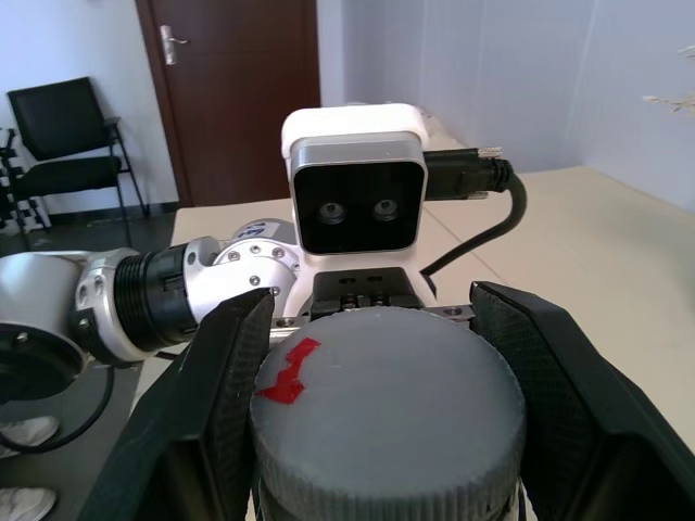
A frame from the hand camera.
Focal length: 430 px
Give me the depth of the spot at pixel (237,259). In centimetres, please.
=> 22.5
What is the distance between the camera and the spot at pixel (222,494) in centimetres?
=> 6.1
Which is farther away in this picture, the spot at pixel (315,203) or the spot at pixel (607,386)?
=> spot at pixel (315,203)
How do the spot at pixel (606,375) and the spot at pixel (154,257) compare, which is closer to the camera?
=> spot at pixel (606,375)
